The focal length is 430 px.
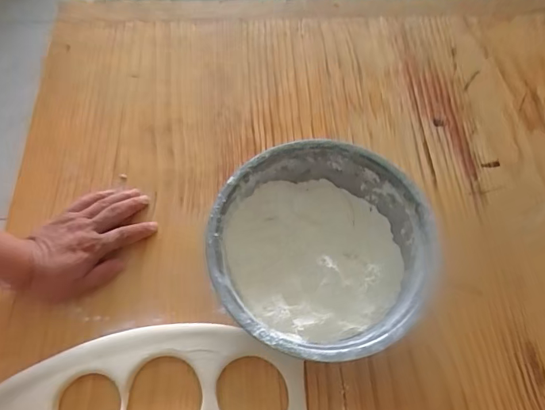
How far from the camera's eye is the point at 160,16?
0.601 m

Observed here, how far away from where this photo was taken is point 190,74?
57.0 centimetres

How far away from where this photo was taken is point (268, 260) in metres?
0.444

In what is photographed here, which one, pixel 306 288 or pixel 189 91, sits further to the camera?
pixel 189 91

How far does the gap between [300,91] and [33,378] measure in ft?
1.484

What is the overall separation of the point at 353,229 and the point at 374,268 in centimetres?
5.8

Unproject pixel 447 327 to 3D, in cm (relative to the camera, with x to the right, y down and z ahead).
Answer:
(18.3, 12.9, 44.9)

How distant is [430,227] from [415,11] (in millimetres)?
375

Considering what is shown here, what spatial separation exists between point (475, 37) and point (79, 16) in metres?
0.576

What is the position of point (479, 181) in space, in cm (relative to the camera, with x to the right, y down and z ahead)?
(25.2, -2.8, 52.2)

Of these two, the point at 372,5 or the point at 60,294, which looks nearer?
the point at 60,294

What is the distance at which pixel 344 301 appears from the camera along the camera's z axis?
0.427 m

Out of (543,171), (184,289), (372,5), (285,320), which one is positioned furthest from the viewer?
(372,5)

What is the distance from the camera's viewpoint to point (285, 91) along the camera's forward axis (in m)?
0.580

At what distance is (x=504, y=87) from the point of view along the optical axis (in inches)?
22.62

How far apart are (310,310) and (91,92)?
0.427 metres

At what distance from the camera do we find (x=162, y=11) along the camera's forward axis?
597mm

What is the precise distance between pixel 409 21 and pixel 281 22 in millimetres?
189

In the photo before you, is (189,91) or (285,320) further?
(189,91)

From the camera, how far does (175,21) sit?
1.980ft

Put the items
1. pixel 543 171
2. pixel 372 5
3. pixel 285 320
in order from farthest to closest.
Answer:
pixel 372 5 → pixel 543 171 → pixel 285 320

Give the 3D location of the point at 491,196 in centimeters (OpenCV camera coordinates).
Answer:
(26.4, -1.1, 51.5)

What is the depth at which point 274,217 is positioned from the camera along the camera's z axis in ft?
1.531
